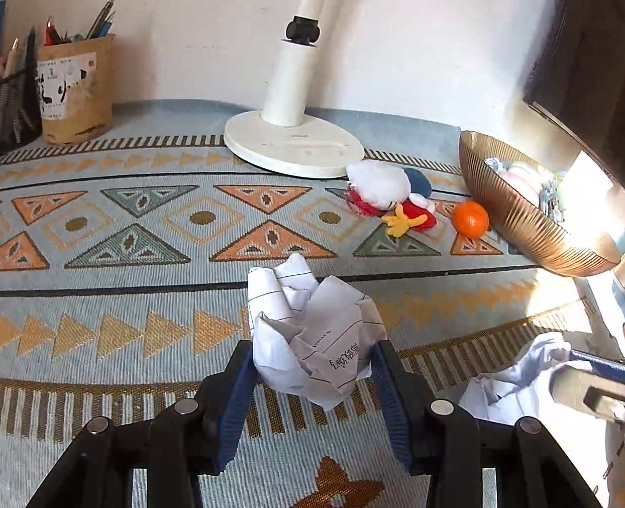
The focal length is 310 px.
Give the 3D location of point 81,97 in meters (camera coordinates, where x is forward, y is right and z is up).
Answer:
(0.226, -0.241, 0.168)

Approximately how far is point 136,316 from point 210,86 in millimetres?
327

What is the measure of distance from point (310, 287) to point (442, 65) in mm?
460

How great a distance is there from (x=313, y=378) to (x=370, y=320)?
0.112 feet

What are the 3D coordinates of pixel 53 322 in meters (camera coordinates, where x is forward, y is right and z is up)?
(0.123, -0.144, -0.036)

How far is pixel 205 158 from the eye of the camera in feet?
0.906

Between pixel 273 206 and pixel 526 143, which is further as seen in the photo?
pixel 526 143

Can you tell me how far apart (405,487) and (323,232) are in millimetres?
179

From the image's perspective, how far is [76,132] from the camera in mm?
246

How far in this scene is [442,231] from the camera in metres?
0.283

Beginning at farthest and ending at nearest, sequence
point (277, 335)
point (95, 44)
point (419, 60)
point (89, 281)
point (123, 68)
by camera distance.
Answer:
point (419, 60)
point (123, 68)
point (95, 44)
point (89, 281)
point (277, 335)

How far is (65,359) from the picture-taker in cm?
11.3

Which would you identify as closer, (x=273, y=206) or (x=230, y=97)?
(x=273, y=206)

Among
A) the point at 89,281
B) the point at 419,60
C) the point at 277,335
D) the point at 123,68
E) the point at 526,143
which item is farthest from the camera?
the point at 526,143

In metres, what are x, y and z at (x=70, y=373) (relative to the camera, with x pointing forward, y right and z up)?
(0.109, -0.119, -0.057)

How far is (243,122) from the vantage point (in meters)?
0.320

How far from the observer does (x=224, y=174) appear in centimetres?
26.3

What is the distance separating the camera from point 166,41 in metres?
0.285

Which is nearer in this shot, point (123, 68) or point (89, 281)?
point (89, 281)

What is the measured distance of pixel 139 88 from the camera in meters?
0.316

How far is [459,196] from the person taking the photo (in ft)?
1.180

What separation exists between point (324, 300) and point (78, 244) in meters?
0.171

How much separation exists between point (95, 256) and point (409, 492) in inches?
8.79
